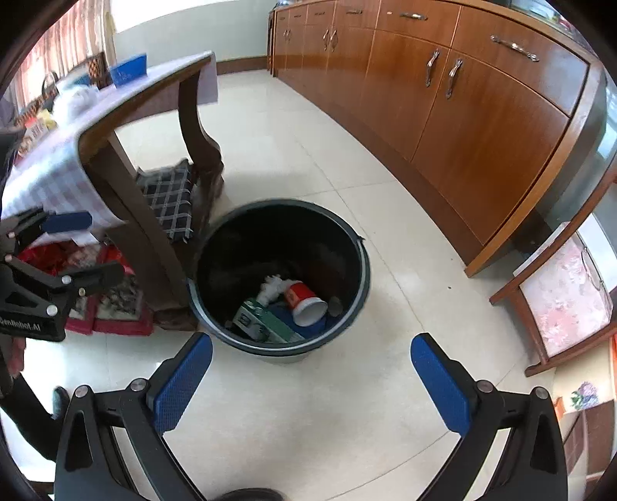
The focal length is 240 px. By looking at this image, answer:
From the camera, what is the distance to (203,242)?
0.313m

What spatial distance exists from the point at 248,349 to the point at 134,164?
1.140 m

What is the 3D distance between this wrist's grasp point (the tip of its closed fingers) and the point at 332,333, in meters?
0.135

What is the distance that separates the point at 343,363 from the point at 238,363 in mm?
217

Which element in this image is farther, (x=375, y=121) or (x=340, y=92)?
(x=340, y=92)

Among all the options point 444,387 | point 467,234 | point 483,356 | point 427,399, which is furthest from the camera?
point 467,234

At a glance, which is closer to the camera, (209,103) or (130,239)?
(130,239)

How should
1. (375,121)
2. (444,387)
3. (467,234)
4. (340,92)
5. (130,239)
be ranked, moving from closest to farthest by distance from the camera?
(444,387)
(130,239)
(467,234)
(375,121)
(340,92)

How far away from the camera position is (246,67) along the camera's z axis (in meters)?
1.878

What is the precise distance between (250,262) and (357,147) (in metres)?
0.797

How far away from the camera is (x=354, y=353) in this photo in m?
0.478

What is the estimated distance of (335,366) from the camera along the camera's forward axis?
461mm

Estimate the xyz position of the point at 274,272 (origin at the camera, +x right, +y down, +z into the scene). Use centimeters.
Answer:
(-7.8, 1.4, 50.1)

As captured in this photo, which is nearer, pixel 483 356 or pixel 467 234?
pixel 483 356

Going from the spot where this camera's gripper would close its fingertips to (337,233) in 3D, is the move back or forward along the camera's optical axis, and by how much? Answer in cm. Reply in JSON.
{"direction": "forward", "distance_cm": 22.8}

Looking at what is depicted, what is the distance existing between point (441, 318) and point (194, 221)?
26.40 inches

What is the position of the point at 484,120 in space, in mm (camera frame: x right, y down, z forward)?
(440, -370, 394)

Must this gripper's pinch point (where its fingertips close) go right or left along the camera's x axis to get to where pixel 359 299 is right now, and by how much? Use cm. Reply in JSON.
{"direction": "right", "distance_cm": 5.8}

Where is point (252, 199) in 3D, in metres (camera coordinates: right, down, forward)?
(-0.183, -0.207, 0.710)

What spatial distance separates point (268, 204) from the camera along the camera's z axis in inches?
14.21

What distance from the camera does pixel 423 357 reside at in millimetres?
92

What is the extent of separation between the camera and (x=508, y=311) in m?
0.559

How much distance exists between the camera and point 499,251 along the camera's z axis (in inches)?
20.50

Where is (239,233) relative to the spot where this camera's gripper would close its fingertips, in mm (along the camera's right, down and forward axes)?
(-118, -89, 244)

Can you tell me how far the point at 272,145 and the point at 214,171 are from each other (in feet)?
1.241

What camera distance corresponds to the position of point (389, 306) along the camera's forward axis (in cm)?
54.7

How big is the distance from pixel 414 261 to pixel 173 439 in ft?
2.477
